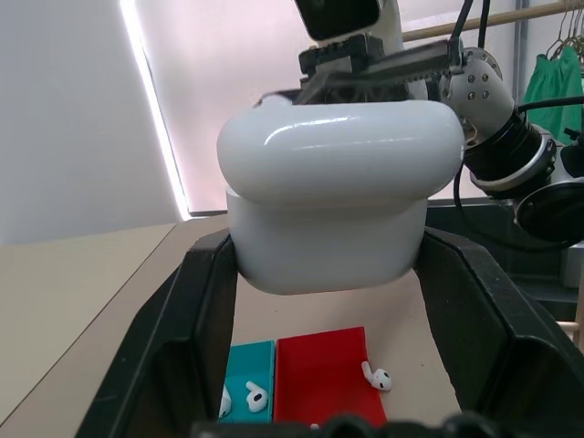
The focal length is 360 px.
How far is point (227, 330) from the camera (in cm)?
8.3
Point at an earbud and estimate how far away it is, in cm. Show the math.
Position in the image: (256, 399)
Edges: (256, 385), (258, 412)
Span in pixels = sqrt((258 - 256)^2 + (412 - 385)^2) = 27 px
True span ≈ 1.9 cm
Distance = focal length * true span / span in pixels = 360 * 1.9 / 27 = 25.3 cm
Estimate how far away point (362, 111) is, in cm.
7.2
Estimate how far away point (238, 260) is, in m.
0.094
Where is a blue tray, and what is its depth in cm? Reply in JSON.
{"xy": [260, 353], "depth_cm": 28.8}
